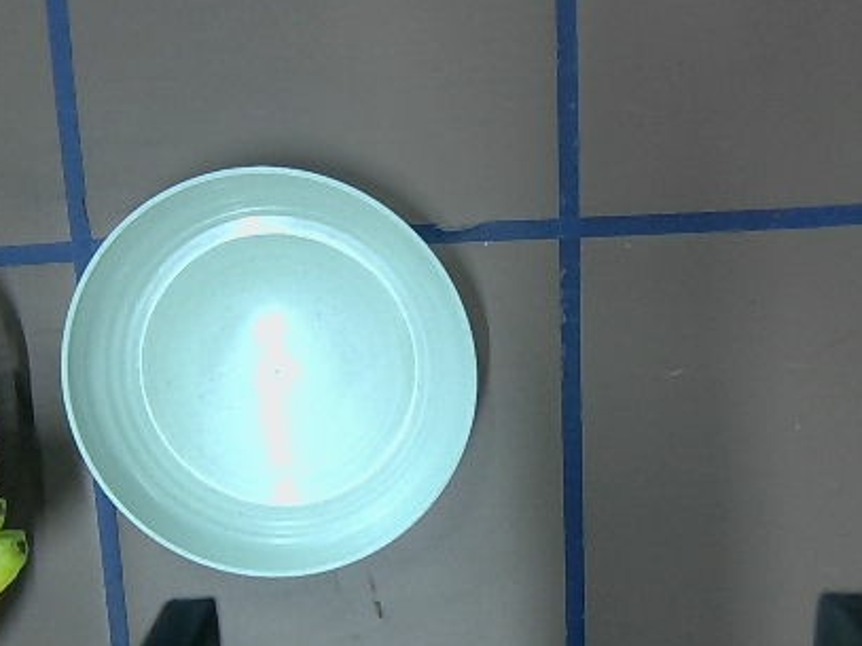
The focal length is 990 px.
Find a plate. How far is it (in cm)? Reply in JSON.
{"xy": [270, 348], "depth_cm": 48.6}
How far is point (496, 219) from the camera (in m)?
0.48
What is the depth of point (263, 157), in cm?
47.6
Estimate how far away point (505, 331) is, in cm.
48.8
